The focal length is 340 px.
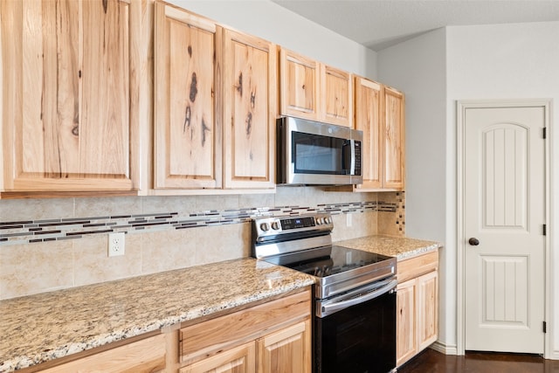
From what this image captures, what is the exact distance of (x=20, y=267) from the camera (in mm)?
1457

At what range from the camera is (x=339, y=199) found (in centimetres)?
289

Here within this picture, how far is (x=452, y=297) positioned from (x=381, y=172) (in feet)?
3.94

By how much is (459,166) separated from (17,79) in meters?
2.89

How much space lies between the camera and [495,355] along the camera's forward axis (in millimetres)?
2715

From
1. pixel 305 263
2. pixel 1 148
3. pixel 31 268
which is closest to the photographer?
pixel 1 148

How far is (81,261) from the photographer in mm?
1610

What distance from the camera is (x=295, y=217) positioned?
2.43 metres

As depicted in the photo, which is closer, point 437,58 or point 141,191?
point 141,191

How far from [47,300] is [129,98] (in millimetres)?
925

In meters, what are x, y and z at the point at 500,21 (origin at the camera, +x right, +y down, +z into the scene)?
(1.76, -1.31, 2.67)

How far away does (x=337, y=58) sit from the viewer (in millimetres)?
2920

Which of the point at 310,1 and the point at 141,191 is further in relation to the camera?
the point at 310,1

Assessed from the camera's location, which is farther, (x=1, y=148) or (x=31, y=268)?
(x=31, y=268)

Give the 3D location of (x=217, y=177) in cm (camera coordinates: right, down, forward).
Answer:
(-32, -5, 174)

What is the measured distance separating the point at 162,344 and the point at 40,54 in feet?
3.84

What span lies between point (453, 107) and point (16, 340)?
3.06 metres

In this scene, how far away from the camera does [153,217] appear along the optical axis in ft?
6.02

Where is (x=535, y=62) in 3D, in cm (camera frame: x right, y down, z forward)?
(204, -98, 268)

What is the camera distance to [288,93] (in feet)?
6.75

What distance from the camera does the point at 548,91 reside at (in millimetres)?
2656

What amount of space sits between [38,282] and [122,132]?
774 millimetres

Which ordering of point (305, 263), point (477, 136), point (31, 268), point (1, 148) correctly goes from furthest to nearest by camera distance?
point (477, 136) → point (305, 263) → point (31, 268) → point (1, 148)
